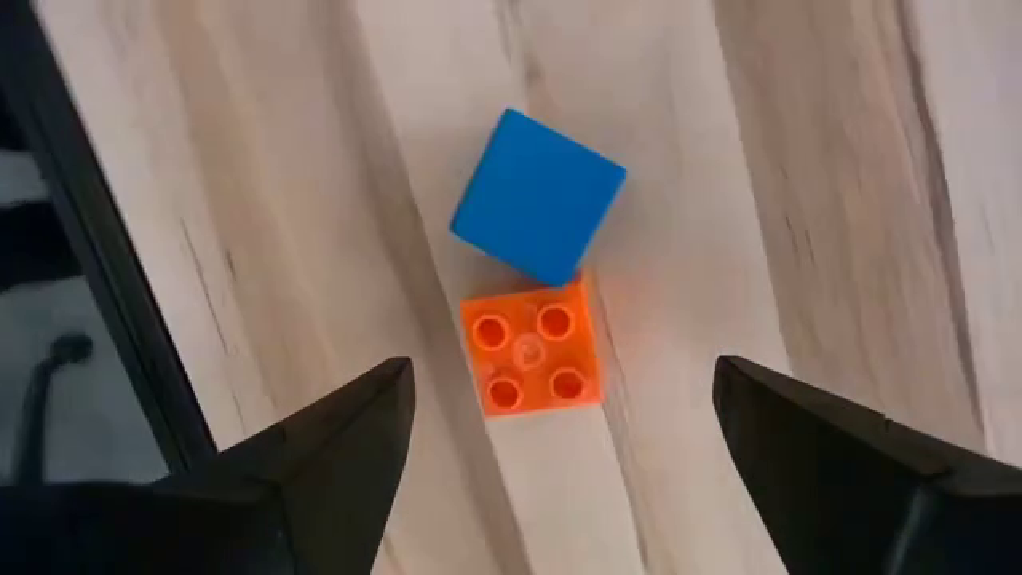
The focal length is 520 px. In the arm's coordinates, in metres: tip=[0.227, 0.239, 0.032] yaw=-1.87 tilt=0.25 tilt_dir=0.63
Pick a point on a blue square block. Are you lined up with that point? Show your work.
Blue square block: pixel (537, 195)
Going straight down, the gripper lands at: (579, 348)
Error right in the picture ~ -0.010 m
Error up in the picture ~ 0.037 m
Picture right, in the arm's axes = (cos(yaw), sin(yaw)) = (cos(-1.87), sin(-1.87)) = (-0.295, -0.956)
Picture up, in the arm's axes = (-sin(yaw), cos(yaw)) = (0.956, -0.295)
Move = error right * picture right + error up * picture up = -0.010 * (-0.295, -0.956) + 0.037 * (0.956, -0.295) = (0.038, -0.001) m
Goal = tip + move = (0.227, 0.239) + (0.038, -0.001) = (0.265, 0.238) m
Distance to move = sqrt(0.038**2 + (-0.001)**2) = 0.038 m
Lined up (within 0.02 m)? 0.038 >= 0.02, so no
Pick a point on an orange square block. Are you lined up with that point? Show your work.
Orange square block: pixel (532, 347)
Going straight down, the gripper lands at: (579, 348)
Error right in the picture ~ -0.011 m
Error up in the picture ~ 0.000 m
Picture right, in the arm's axes = (cos(yaw), sin(yaw)) = (cos(-1.87), sin(-1.87)) = (-0.295, -0.956)
Picture up, in the arm's axes = (-sin(yaw), cos(yaw)) = (0.956, -0.295)
Move = error right * picture right + error up * picture up = -0.011 * (-0.295, -0.956) + 0.000 * (0.956, -0.295) = (0.003, 0.011) m
Goal = tip + move = (0.227, 0.239) + (0.003, 0.011) = (0.230, 0.250) m
Distance to move = sqrt(0.003**2 + 0.011**2) = 0.011 m
Lined up (within 0.02 m)? 0.011 < 0.02, so yes
